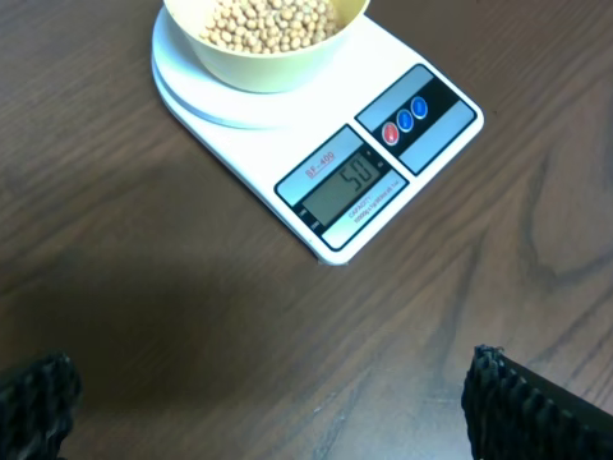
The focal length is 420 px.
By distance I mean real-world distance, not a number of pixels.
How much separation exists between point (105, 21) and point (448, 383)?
0.356 m

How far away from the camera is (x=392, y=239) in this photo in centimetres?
26.3

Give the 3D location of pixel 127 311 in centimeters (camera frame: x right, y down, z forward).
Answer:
(-10.5, 4.7, 23.5)

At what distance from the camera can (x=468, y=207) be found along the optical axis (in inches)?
10.80

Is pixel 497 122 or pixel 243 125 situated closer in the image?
pixel 243 125

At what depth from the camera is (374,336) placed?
0.239 metres

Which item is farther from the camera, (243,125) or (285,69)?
(243,125)

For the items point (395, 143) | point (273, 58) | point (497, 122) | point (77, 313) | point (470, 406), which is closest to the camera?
point (470, 406)

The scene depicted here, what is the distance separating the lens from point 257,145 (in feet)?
0.838

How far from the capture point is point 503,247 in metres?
0.266

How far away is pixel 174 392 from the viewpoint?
22.0 cm

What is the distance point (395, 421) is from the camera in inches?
8.81

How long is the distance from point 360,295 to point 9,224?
22.5 cm

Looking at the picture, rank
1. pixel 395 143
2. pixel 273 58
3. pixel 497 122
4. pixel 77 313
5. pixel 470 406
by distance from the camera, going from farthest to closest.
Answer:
pixel 497 122
pixel 395 143
pixel 77 313
pixel 273 58
pixel 470 406

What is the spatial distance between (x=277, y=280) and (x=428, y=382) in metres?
0.101

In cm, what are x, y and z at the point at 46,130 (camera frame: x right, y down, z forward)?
(-18.3, -7.0, 27.7)

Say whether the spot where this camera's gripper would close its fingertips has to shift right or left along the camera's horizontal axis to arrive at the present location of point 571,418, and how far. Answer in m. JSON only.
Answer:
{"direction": "right", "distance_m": 0.050}

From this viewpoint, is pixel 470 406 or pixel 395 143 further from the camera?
pixel 395 143

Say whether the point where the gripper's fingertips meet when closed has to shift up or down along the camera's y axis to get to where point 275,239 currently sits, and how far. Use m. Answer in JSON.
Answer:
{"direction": "up", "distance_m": 0.028}

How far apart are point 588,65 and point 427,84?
0.139 metres

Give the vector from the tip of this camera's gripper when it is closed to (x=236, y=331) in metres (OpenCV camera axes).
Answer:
(-0.032, 0.024, 0.140)

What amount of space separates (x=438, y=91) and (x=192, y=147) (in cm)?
17.0

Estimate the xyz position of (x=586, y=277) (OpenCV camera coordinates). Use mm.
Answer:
(169, 29, 262)

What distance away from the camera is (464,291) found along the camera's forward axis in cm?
25.3

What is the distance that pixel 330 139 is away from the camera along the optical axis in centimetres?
26.2

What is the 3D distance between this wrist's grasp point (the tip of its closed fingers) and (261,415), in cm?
14.1

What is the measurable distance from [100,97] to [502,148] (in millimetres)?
286
